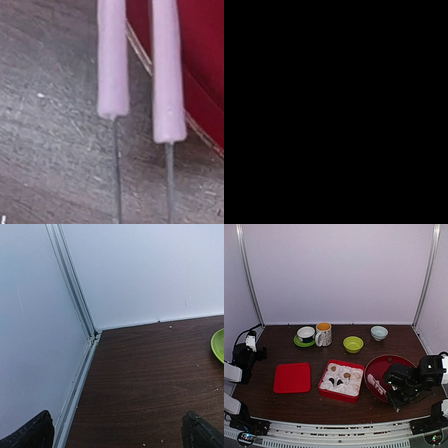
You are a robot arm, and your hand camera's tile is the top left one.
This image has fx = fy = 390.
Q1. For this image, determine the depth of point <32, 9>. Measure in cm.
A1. Close to 16.5 cm.

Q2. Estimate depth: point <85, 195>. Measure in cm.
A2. Around 17.8 cm.

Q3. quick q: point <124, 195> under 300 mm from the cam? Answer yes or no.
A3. yes

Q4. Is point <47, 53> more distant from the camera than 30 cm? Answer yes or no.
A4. no

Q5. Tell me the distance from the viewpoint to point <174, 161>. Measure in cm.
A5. The depth is 16.8 cm.

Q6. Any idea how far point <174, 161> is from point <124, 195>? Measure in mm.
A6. About 28 mm.

